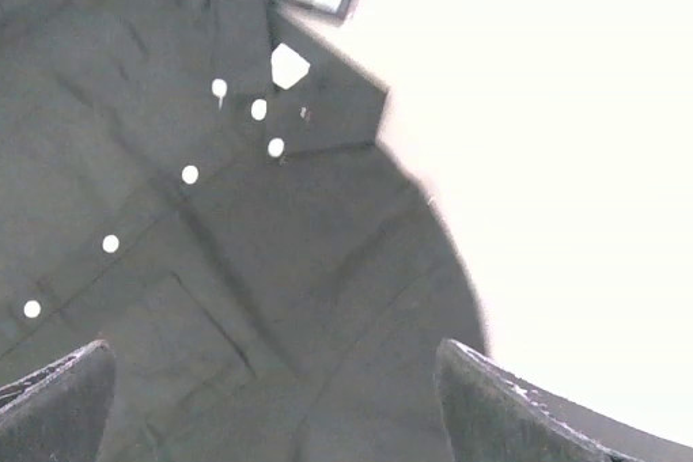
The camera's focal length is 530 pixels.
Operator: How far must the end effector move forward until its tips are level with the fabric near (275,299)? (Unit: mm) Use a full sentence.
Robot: Moving straight along its axis, the tool tip reaches the level of the fabric near (275,299) after 181 mm.
